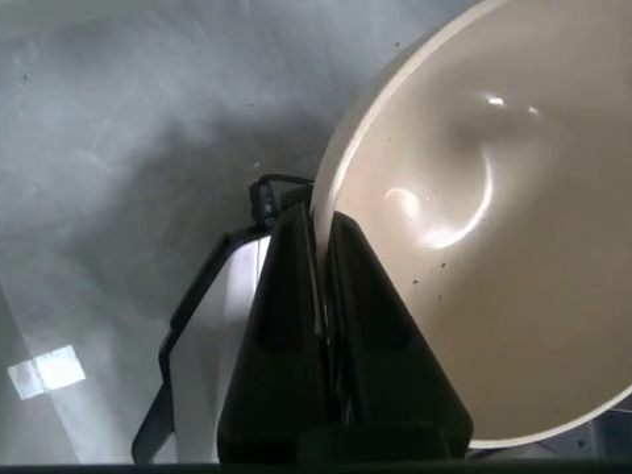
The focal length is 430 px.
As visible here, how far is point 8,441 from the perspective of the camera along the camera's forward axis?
52.7 centimetres

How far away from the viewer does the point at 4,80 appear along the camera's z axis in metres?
0.53

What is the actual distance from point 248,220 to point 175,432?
313 mm

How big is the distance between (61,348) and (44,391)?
0.08 m

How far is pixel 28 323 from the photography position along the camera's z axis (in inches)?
23.81

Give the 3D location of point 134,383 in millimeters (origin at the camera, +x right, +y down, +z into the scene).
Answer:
(-304, 246, 686)

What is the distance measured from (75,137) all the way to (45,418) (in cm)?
43.6

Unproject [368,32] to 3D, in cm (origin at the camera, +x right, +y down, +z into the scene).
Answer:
(7.5, -30.4, 64.2)

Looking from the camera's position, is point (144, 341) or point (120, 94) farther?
point (144, 341)

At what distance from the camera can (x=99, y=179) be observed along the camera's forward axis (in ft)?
1.92

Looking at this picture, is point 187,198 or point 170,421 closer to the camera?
point 170,421

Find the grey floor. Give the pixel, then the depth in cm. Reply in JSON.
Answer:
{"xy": [37, 198], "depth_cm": 56.7}

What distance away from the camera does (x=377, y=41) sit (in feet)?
2.13

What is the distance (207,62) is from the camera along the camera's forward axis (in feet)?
1.94

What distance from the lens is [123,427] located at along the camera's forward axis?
711 millimetres

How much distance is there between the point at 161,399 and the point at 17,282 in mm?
302

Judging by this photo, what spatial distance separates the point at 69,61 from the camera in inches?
21.36
